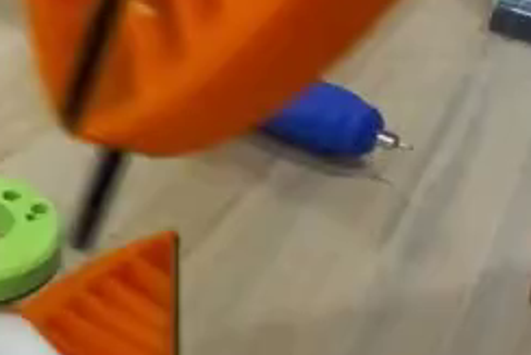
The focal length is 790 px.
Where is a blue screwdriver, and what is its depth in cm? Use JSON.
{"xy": [331, 125], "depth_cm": 51.9}
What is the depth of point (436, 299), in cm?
44.1
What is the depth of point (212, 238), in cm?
45.7
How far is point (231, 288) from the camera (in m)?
0.425
